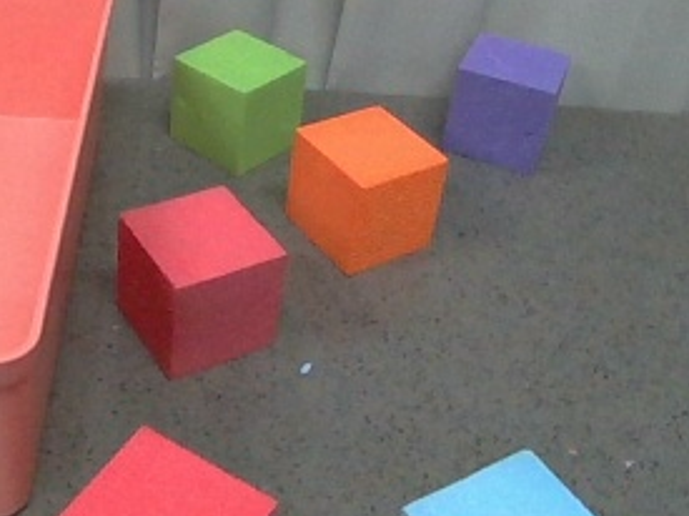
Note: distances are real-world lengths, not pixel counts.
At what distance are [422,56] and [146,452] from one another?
432 millimetres

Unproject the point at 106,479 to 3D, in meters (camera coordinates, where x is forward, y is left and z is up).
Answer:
(0.352, 0.084, -0.078)

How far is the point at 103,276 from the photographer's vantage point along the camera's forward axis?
1.728 feet

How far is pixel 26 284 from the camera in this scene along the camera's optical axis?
51.3 cm

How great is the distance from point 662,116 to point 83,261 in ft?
1.448

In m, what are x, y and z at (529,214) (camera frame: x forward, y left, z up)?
(0.633, -0.110, 0.028)

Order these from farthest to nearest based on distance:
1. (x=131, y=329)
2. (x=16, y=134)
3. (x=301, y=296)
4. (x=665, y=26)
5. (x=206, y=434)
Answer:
(x=665, y=26) > (x=16, y=134) > (x=301, y=296) > (x=131, y=329) > (x=206, y=434)

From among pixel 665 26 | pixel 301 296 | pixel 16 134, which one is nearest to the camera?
pixel 301 296

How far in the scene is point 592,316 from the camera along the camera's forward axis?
1.850 ft

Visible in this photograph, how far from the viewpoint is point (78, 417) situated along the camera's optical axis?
45.0cm

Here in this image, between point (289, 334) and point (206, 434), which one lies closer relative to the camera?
point (206, 434)

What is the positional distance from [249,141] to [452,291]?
6.04 inches

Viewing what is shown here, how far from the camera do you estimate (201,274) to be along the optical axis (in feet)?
1.473

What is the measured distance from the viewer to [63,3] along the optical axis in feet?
1.943

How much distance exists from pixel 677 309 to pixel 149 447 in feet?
1.092

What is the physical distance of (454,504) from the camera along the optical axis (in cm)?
37.3

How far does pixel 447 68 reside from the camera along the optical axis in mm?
726

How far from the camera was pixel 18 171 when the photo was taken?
0.589 meters

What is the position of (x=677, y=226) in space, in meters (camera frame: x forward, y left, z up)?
(0.647, -0.200, 0.021)

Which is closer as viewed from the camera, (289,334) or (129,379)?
(129,379)

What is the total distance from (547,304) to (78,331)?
0.827ft

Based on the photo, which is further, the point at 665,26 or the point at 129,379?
the point at 665,26

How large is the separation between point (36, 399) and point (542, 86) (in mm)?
382
